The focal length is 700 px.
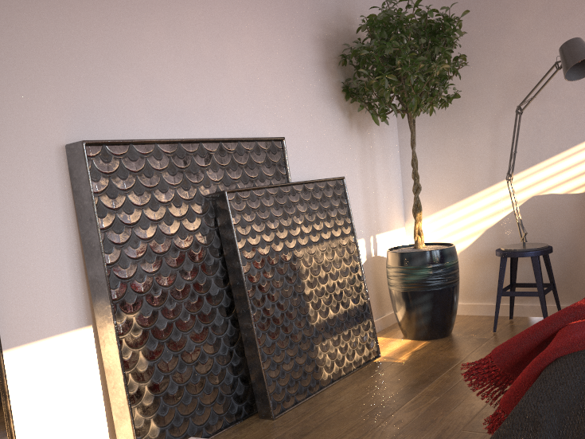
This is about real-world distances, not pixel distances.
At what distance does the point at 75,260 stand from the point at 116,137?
1.69 ft

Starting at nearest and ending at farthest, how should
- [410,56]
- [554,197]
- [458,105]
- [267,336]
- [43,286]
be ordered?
[43,286] → [267,336] → [410,56] → [554,197] → [458,105]

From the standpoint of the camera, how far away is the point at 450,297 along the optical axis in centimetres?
409

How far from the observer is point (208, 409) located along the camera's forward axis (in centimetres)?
293

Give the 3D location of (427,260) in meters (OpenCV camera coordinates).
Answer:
(0.78, 0.23, 4.02)

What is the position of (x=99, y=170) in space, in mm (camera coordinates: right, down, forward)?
(-699, -177, 2615)

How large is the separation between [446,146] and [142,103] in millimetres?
2382

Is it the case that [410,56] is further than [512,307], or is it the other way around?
[512,307]

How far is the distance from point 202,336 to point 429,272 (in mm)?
1590

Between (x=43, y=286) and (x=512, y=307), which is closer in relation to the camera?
(x=43, y=286)

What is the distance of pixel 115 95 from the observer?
2.81 meters

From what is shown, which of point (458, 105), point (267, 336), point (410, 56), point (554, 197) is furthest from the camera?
point (458, 105)

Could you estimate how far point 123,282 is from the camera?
8.68 feet

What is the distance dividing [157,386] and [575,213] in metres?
2.79

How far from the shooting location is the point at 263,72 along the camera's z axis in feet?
11.8

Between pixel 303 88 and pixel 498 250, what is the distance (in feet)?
4.94

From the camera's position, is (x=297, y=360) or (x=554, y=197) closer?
(x=297, y=360)

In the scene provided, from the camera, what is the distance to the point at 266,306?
10.4 ft

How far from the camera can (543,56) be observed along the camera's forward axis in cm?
425

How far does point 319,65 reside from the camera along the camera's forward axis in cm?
405

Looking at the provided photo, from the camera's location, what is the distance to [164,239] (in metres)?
2.84

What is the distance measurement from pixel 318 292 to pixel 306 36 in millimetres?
1446

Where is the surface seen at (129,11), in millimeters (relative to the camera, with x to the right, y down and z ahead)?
(-645, -823, 2893)
